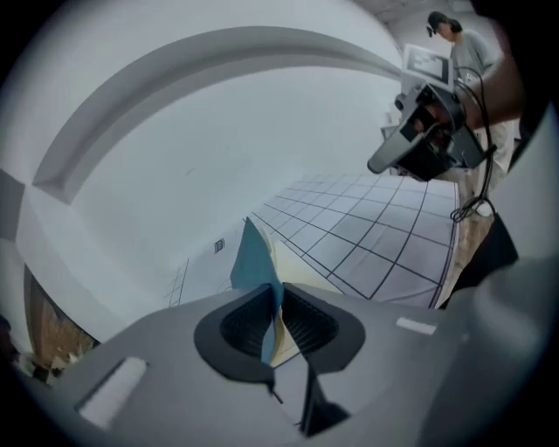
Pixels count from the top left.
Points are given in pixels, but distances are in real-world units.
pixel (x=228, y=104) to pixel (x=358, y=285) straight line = 68 centimeters
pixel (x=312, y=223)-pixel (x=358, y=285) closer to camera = Pixel (x=358, y=285)
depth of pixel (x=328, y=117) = 62 centimeters
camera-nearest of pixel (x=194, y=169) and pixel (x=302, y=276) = Pixel (x=302, y=276)
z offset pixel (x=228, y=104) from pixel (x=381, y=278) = 25 centimeters
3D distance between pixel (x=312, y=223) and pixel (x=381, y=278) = 20 centimeters
